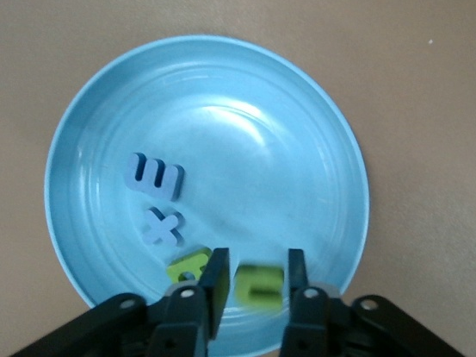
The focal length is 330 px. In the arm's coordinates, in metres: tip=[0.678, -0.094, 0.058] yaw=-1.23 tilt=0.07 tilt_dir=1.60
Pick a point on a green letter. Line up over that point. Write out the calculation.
Green letter: at (260, 285)
Spot straight below the gripper: (257, 280)
Error right in the image ≈ 0.002 m
Error up in the image ≈ 0.000 m
Image right, in the arm's axes = (cos(yaw), sin(yaw)) = (cos(-1.23), sin(-1.23)) = (0.334, -0.942)
Image up, in the arm's axes = (-sin(yaw), cos(yaw)) = (0.942, 0.334)
Move = error right * image right + error up * image up = 0.002 * (0.334, -0.942) + 0.000 * (0.942, 0.334) = (0.001, -0.002) m
Goal = tip + move = (0.678, -0.094) + (0.001, -0.002) = (0.679, -0.096) m
Distance to move = sqrt(0.001^2 + (-0.002)^2) = 0.002 m
Lined up to begin with (within 0.02 m)? 0.002 < 0.02, so yes
